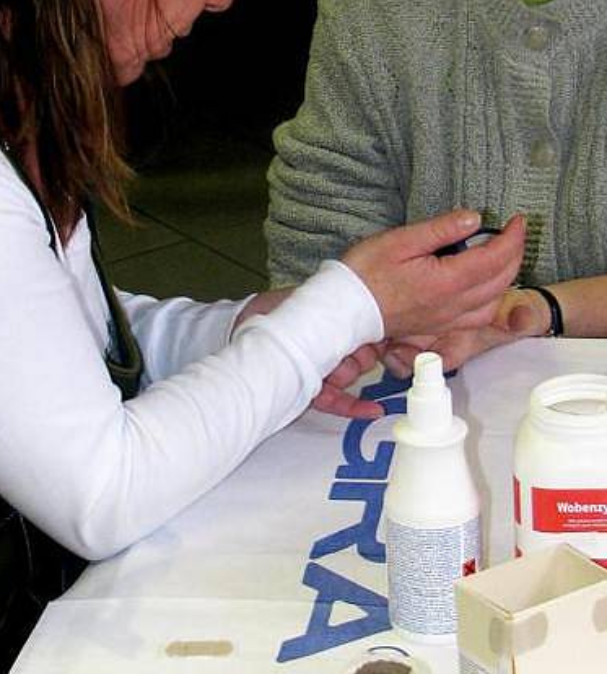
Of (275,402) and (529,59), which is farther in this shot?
(529,59)

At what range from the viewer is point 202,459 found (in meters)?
1.23

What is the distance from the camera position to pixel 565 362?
4.78ft

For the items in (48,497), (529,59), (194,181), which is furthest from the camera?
(194,181)

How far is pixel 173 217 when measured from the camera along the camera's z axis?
359 cm

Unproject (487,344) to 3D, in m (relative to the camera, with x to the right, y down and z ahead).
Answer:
(0.16, 0.01, 1.47)

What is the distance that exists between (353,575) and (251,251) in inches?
88.3

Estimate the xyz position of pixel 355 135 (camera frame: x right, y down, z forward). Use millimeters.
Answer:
(59, -226, 1895)

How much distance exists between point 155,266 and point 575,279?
1.66m

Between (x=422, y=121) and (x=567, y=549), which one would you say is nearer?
(x=567, y=549)

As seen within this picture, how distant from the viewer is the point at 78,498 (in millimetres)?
1173

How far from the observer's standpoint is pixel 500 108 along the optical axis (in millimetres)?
1828

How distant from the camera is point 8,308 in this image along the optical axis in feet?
3.73

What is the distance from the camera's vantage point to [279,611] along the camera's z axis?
3.73 feet

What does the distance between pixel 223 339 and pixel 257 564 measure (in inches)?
15.3

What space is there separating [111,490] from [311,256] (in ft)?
2.54

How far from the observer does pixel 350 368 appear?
1443mm

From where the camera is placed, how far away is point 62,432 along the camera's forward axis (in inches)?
45.7

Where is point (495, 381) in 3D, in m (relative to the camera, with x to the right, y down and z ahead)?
(0.16, 0.04, 1.43)

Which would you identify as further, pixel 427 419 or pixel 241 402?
pixel 241 402

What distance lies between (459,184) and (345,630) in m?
0.85

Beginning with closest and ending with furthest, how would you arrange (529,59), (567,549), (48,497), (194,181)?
(567,549)
(48,497)
(529,59)
(194,181)

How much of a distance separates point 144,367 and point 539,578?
26.8 inches
